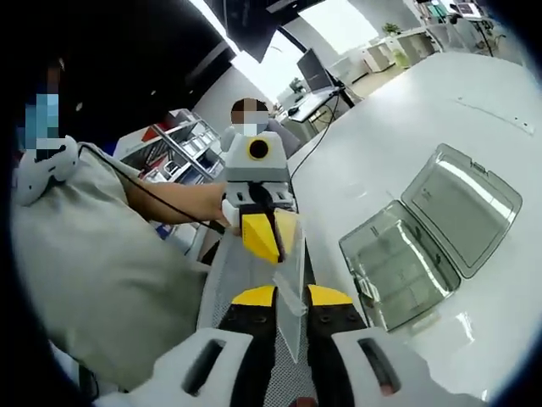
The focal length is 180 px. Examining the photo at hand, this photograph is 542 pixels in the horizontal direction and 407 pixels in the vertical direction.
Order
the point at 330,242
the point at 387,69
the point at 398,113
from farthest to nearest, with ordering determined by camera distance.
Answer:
the point at 387,69
the point at 398,113
the point at 330,242

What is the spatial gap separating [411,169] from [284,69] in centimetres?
401.1

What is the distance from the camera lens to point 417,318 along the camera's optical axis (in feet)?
0.395

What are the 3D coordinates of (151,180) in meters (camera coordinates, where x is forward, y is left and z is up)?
(1.270, 1.221, 0.243)

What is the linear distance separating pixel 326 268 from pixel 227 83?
175.35 inches

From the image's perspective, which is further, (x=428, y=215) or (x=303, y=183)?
(x=303, y=183)

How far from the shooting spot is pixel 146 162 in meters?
1.447

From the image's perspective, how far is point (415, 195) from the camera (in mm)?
217

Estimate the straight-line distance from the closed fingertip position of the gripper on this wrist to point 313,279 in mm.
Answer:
215

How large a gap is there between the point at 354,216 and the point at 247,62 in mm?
4317

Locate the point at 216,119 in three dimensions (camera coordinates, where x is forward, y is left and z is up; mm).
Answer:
(3760, 1699, 2149)

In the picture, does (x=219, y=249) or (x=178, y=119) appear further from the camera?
(x=178, y=119)

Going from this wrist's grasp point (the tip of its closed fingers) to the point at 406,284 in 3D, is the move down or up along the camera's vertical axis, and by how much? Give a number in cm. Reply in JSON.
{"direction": "down", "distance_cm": 5.1}

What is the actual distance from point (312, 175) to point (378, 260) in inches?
14.89

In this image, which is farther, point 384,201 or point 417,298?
point 384,201

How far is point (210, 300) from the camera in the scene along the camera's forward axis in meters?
0.233

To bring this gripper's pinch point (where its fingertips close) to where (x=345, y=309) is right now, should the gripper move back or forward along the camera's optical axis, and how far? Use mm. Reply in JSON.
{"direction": "back", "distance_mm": 54}

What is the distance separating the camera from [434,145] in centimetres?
27.0

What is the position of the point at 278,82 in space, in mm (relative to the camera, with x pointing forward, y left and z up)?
(3250, 168, 2739)

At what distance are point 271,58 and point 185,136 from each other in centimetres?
253.5

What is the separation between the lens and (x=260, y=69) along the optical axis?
309.3 cm

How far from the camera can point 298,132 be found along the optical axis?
208.2 cm

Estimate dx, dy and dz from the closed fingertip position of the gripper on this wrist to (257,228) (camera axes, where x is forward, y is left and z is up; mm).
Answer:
(5, 33, 39)

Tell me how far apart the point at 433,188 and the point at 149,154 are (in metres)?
2.119

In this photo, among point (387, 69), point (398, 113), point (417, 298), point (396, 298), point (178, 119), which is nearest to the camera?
point (417, 298)

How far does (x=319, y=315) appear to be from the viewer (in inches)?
2.85

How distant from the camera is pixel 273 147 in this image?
205 millimetres
